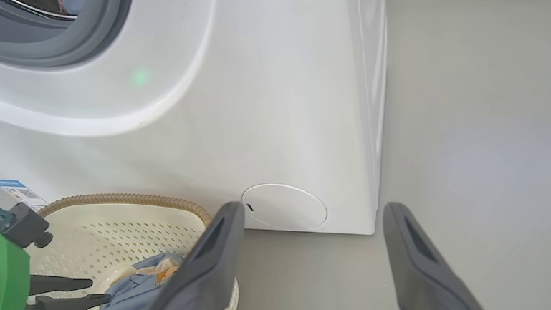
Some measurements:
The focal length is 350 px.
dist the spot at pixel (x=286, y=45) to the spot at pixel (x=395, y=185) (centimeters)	31.6
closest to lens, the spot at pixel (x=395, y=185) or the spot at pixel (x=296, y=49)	spot at pixel (x=296, y=49)
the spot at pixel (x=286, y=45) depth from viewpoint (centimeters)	24.7
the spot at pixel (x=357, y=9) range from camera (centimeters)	23.6
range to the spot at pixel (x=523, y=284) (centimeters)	36.0
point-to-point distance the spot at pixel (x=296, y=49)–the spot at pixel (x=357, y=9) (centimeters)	4.9
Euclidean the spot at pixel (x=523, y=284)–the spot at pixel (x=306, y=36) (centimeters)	35.4
